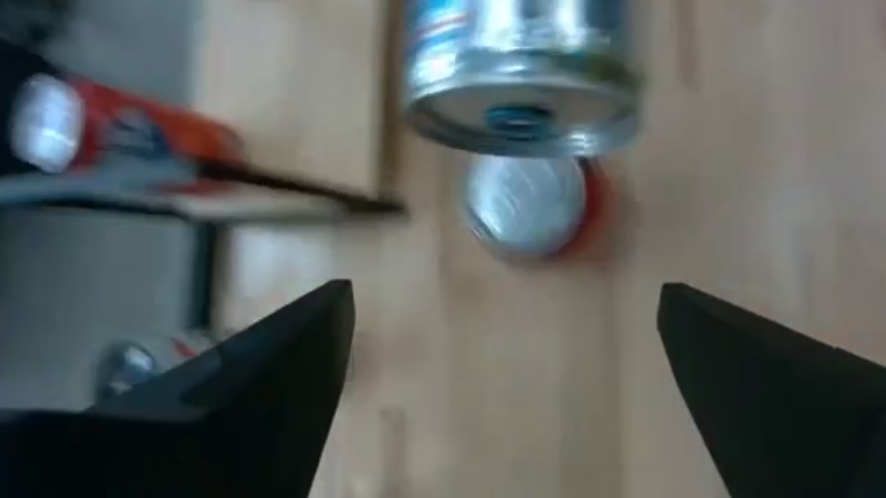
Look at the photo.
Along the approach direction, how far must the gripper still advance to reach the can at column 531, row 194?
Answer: approx. 11.3 centimetres
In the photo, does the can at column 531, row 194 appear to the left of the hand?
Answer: no
